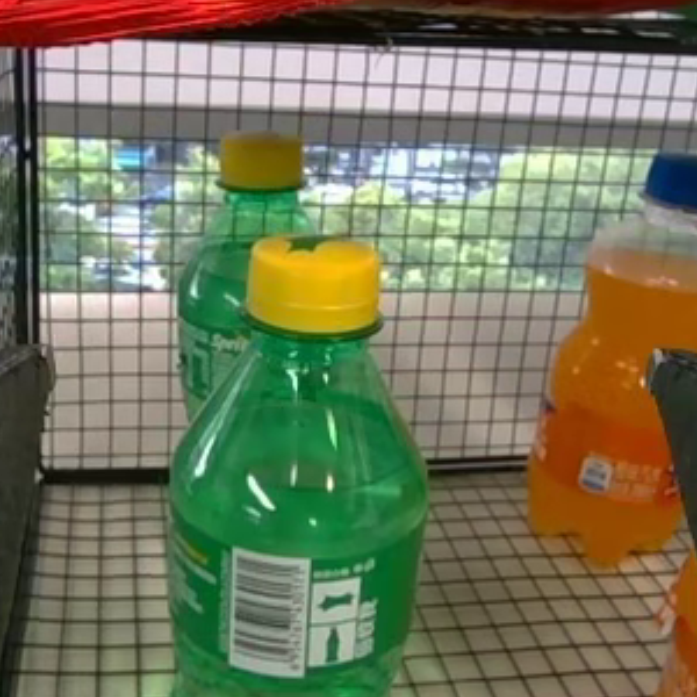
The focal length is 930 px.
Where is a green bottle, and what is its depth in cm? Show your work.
Pixel: (298, 554)
Opposite edges: (171, 544), (420, 549)
Span in the image = √((420 - 171)² + (549 - 544)²) = 249 px
True span ≈ 5.7 cm
Depth = focal length · true span / span in the image = 930 · 5.7 / 249 = 21.3 cm
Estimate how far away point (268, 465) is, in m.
0.202
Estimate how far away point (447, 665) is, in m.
0.311
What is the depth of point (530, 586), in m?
0.351
